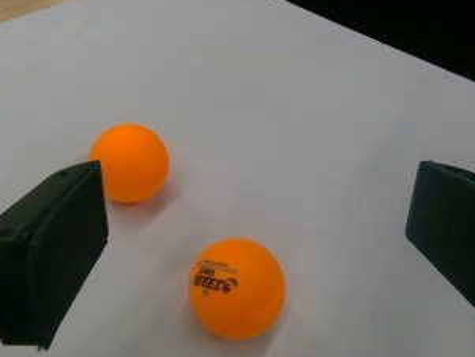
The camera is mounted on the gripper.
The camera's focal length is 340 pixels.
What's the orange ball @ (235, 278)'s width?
3.8 cm
